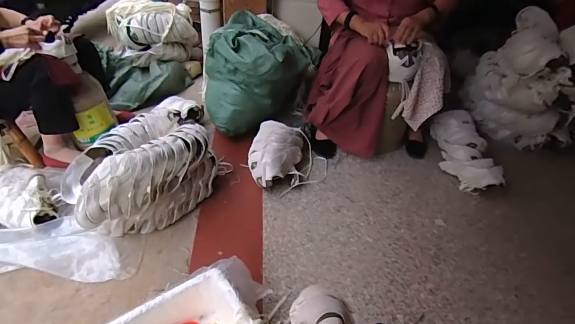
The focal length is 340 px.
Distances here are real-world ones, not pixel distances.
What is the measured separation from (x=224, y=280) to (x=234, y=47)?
0.861 metres

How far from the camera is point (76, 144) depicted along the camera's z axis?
136.8 cm

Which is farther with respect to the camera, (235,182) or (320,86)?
(320,86)

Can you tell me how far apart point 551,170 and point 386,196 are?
817 mm

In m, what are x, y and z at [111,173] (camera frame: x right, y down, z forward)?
(-0.493, 0.031, 0.945)

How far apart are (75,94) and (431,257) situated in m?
1.373

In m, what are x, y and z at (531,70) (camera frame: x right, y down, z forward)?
(0.953, -0.357, 1.313)

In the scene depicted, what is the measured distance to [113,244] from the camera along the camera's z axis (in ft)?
3.330

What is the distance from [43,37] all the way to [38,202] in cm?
57.0

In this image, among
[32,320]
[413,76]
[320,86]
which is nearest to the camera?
[32,320]

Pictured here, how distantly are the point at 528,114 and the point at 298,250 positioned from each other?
1180 mm

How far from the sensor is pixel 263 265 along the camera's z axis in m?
1.003

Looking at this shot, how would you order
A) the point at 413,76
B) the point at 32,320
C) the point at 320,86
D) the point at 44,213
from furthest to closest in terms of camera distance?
1. the point at 320,86
2. the point at 413,76
3. the point at 44,213
4. the point at 32,320

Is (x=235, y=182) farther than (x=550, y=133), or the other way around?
(x=550, y=133)

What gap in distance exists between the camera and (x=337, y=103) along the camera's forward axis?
128.6 centimetres

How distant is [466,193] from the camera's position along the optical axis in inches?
50.75

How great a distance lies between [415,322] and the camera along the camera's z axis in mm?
892

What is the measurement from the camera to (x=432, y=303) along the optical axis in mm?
937

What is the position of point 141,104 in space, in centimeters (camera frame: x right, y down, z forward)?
(-73.5, -28.8, 169.5)

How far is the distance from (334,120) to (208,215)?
60.5cm

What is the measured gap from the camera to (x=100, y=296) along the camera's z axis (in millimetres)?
926

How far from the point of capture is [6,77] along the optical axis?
1.137m
